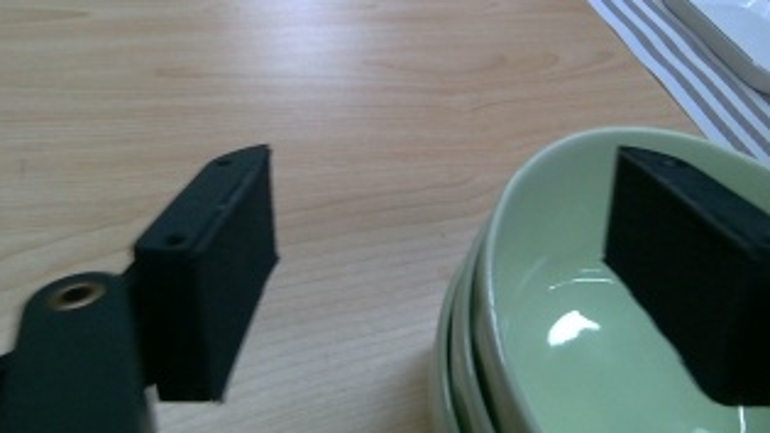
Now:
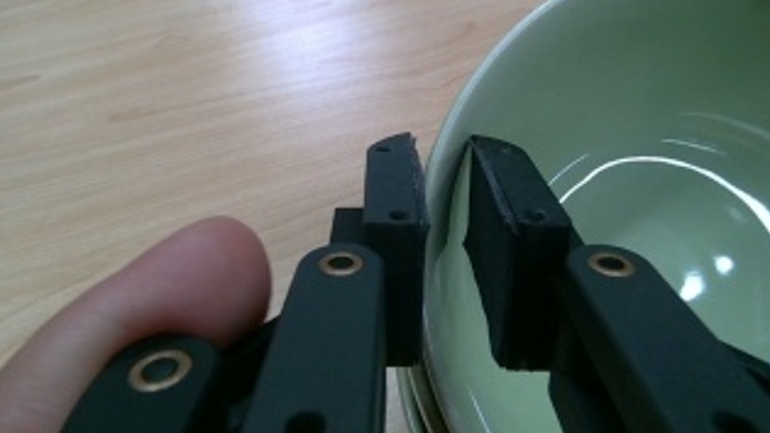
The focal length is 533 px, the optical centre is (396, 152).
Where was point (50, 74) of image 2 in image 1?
[99, 14]
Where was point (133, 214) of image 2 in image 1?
[173, 169]
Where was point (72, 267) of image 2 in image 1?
[111, 209]
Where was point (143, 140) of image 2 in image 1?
[187, 100]
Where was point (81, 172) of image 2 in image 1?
[125, 118]
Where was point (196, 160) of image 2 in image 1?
[237, 130]
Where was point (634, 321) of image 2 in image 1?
on the gripper
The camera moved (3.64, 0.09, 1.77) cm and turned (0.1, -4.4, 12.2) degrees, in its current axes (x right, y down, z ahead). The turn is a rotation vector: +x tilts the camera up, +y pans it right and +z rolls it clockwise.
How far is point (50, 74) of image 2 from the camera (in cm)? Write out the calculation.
Same point in image 1: (99, 14)
Lens distortion: small
Without the rotation = (99, 14) rotated by (-0.1, 4.4, -12.2) degrees = (129, 79)
Disparity in x = 129 - 50 = 79 px
Pixels from centre = 129 - 396 = -267 px
Depth = (focal length * move right - pixels from centre * move ahead) / disparity = (533 * 3.64 - (-267) * 1.77) / 79 = (1940.12 - (-472.59)) / 79 = 2412.71 / 79 = 30.5 cm
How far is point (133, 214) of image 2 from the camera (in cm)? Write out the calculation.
Same point in image 1: (173, 169)
Lens distortion: small
Without the rotation = (173, 169) rotated by (-0.1, 4.4, -12.2) degrees = (228, 211)
Disparity in x = 228 - 133 = 95 px
Pixels from centre = 228 - 396 = -168 px
Depth = (focal length * move right - pixels from centre * move ahead) / disparity = (533 * 3.64 - (-168) * 1.77) / 95 = (1940.12 - (-297.36)) / 95 = 2237.48 / 95 = 23.6 cm
